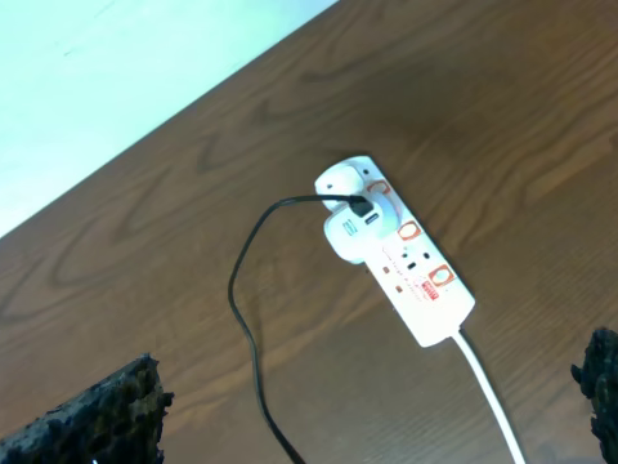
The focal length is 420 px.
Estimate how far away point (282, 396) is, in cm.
42.3
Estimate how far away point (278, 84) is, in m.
0.53
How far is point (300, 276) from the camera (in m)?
0.45
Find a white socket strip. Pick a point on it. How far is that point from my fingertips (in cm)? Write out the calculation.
Where the fingertips would meet: pixel (356, 383), depth ~ 9.5 cm
White socket strip: pixel (426, 290), depth ~ 39.1 cm
Forward = object depth - fingertip depth = 39.1 - 9.5 = 29.6 cm
Right of the fingertips ~ 6.5 cm
Down from the fingertips ~ 2.2 cm
Total distance = sqrt(forward**2 + right**2 + down**2) = sqrt(29.6**2 + 6.5**2 + 2.2**2) = 30.4 cm
